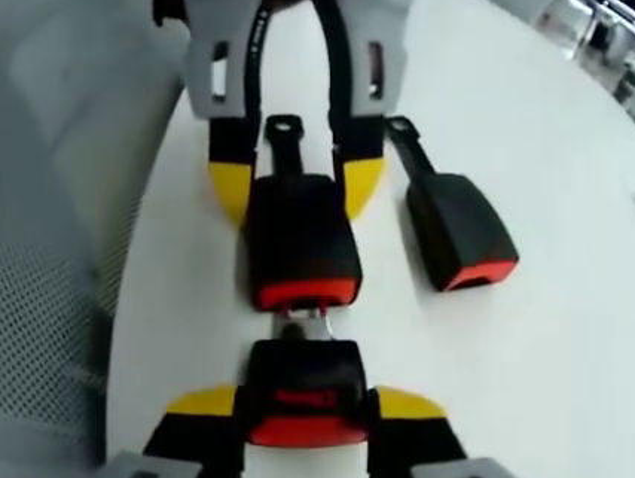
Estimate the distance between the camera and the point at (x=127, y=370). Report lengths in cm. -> around 12.6cm
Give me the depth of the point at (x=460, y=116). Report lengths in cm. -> around 28.1cm
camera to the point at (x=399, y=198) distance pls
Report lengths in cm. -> around 20.6cm
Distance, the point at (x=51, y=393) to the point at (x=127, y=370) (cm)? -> around 4.6cm
